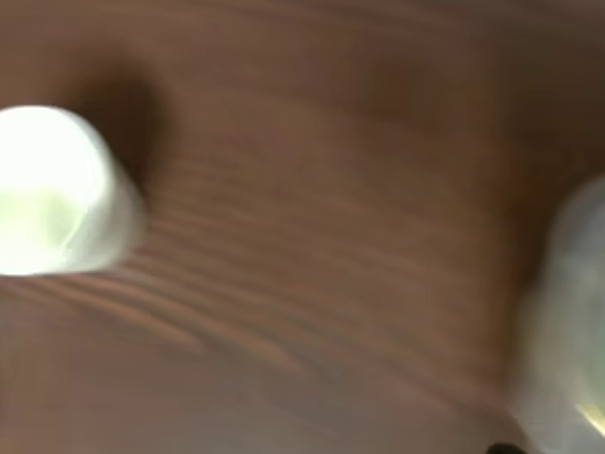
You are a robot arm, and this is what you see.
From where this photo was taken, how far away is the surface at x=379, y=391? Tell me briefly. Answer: The surface at x=379, y=391 sits 33.3 cm from the camera.
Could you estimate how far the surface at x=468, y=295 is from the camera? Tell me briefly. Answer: The estimated depth of the surface at x=468, y=295 from the camera is 33.7 cm.
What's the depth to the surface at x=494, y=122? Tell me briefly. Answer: The depth of the surface at x=494, y=122 is 35.2 cm.
